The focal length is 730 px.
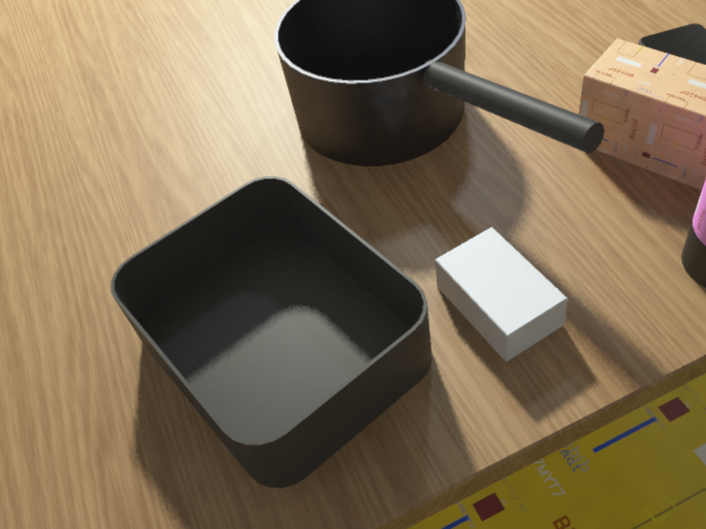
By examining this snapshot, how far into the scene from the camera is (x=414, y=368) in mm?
504

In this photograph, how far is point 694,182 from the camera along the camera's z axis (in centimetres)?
59.7

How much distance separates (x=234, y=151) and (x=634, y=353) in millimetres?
407

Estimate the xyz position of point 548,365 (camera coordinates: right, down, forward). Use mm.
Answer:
(139, 72, 516)

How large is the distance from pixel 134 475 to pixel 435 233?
0.967 ft

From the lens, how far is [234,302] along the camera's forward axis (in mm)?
586

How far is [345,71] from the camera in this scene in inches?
29.89

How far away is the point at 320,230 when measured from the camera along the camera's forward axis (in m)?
0.582

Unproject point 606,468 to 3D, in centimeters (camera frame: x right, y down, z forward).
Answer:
(39.2, 31.7, 112.2)

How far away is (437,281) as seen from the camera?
0.566m

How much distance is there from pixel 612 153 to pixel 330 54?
0.980 feet

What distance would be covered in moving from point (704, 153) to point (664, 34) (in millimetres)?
209

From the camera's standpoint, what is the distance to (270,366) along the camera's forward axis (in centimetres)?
54.3

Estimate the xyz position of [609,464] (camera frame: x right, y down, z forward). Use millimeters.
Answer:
(398, 311, 1125)

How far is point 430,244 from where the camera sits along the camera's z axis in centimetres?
60.1

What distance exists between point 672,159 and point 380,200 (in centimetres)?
24.6

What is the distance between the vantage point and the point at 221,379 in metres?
0.542
